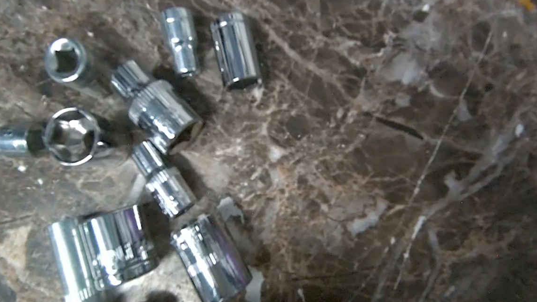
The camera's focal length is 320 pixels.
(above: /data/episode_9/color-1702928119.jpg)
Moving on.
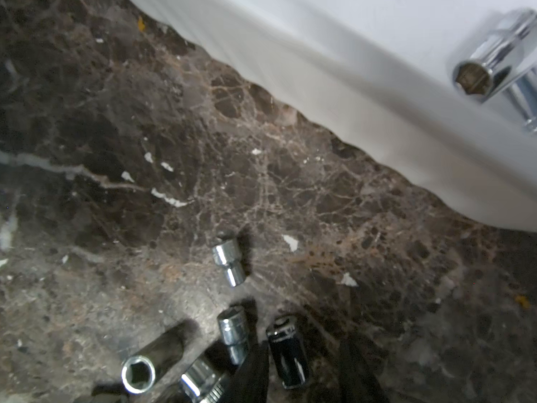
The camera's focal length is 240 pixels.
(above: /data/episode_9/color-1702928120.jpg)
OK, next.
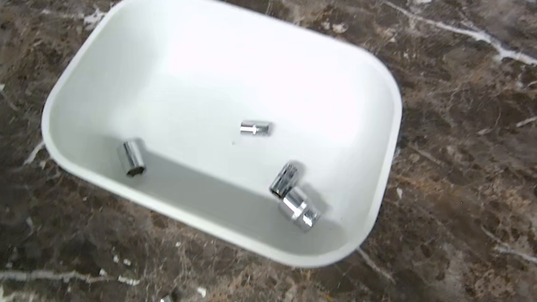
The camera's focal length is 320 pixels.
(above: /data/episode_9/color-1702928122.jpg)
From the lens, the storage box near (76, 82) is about 0.239 m away.
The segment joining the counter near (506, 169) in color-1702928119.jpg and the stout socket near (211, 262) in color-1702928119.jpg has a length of 0.100 m.
